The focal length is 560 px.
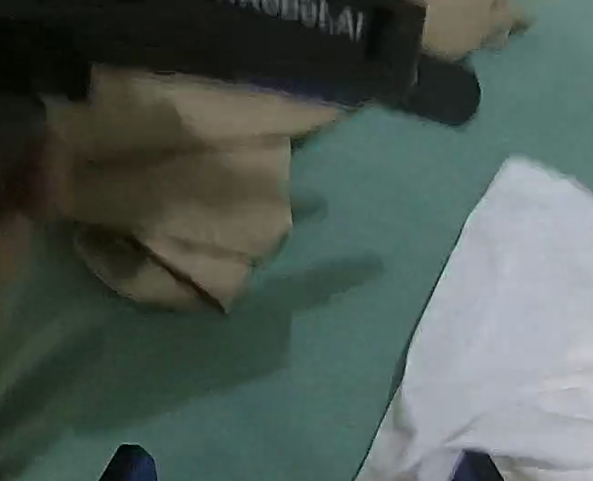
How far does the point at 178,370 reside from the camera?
0.199m

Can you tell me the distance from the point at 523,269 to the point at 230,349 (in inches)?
4.81

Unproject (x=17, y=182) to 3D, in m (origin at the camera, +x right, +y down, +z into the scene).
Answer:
(-0.057, -0.013, 0.104)

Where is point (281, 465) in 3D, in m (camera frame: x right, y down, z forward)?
(-0.005, 0.074, 0.175)

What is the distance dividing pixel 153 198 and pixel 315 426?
0.105 m

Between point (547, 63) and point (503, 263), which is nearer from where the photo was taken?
point (503, 263)

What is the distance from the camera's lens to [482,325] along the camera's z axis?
201 millimetres

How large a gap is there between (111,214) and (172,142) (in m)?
0.037

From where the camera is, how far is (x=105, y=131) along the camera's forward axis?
0.203m

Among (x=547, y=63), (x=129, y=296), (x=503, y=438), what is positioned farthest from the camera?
(x=547, y=63)

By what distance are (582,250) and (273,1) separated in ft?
0.637

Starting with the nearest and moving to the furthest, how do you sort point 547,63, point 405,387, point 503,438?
point 503,438
point 405,387
point 547,63

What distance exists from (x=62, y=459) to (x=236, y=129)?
14.5cm

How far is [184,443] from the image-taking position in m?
0.181

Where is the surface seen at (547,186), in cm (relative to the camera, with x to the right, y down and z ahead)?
(11.7, -2.8, 24.4)

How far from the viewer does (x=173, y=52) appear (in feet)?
0.262

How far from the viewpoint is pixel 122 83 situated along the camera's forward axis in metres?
0.205

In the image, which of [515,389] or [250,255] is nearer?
[515,389]

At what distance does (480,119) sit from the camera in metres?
0.280

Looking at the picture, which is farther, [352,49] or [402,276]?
[402,276]

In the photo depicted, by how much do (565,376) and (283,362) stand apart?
104 mm

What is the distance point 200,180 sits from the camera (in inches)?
8.49

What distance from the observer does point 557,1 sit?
0.372 meters
